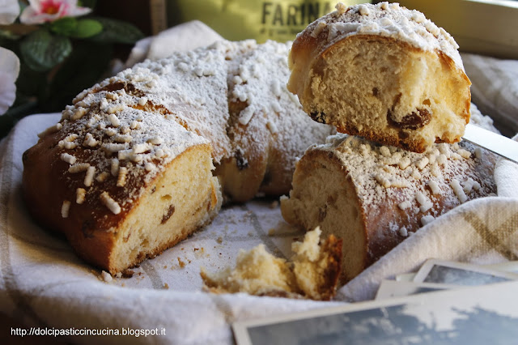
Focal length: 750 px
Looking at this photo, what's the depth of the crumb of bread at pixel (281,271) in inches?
16.3 in
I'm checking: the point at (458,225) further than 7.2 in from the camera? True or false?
True
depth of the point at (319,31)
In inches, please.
18.8 in
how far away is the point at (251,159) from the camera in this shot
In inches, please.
21.3 in
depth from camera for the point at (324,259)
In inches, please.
16.0 in
